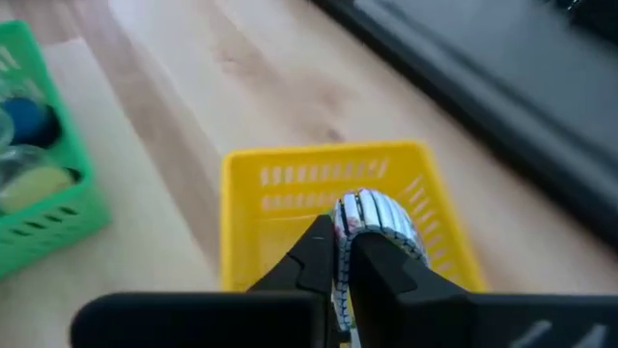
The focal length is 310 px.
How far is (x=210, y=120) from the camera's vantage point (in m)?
0.25

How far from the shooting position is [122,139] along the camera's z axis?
23.3cm

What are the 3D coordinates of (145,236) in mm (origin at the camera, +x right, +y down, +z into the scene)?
(-102, 38, 195)

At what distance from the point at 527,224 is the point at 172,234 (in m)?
0.24

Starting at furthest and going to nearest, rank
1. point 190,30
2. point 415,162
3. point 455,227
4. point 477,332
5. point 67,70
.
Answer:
1. point 190,30
2. point 67,70
3. point 415,162
4. point 455,227
5. point 477,332

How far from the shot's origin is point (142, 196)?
21.0 cm

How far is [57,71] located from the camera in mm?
265

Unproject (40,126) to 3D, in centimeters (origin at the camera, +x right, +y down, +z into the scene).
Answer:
(-18.4, -3.3, 21.3)

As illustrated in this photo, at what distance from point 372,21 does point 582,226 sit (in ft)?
0.84

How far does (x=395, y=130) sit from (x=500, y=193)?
0.09m

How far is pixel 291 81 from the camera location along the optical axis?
283mm

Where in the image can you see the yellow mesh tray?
[290, 193]

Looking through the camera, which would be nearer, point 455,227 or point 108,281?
point 455,227

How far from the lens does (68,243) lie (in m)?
0.19

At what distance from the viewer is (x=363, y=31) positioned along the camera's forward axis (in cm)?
31.9

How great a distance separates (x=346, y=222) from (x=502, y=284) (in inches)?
6.47

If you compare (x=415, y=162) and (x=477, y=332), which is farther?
(x=415, y=162)

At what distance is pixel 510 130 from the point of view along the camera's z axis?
0.25 meters
